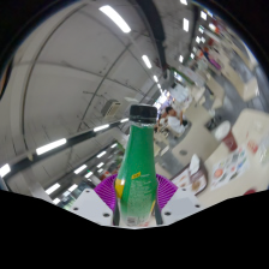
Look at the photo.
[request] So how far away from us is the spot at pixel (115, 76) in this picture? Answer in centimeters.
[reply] The depth is 399.9 cm.
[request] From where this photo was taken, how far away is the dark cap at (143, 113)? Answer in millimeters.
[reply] Estimated at 94 mm.
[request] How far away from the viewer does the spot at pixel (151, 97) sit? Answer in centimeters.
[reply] It's 743.8 cm away.
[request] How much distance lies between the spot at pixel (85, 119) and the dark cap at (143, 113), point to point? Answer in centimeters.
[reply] I'd say 501.7 cm.
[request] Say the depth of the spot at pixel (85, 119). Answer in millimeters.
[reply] 4499 mm or so.
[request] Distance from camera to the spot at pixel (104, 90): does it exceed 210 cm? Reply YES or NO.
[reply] YES
